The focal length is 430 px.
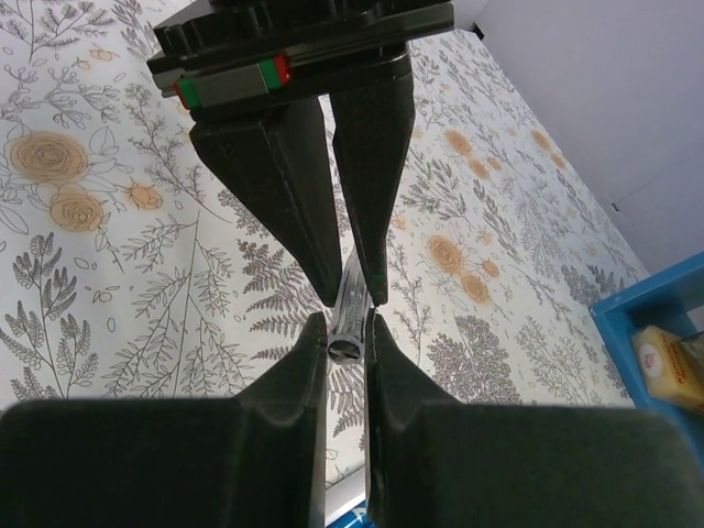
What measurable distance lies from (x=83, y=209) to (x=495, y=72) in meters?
0.640

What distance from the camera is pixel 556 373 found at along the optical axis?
1.265 feet

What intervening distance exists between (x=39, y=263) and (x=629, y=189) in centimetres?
68.7

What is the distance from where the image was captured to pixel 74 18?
1.047 ft

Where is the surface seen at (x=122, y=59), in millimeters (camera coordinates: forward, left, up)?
(322, 173, 157)

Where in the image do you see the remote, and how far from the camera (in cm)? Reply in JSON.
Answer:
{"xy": [345, 498], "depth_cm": 22.5}

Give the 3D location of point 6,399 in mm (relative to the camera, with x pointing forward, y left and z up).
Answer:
(191, 155, -58)

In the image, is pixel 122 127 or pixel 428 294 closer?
pixel 122 127

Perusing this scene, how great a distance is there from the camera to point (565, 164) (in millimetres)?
634

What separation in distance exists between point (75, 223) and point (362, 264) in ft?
0.620

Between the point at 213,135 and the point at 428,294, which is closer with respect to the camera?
the point at 213,135

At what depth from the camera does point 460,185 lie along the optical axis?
0.461 m

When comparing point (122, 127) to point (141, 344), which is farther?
point (122, 127)

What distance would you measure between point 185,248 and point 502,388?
0.260 meters

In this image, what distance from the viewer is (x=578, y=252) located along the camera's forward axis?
20.33 inches

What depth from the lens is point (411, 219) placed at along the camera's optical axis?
39.3cm

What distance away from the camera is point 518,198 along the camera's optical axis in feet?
1.678

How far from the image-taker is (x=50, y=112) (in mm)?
271
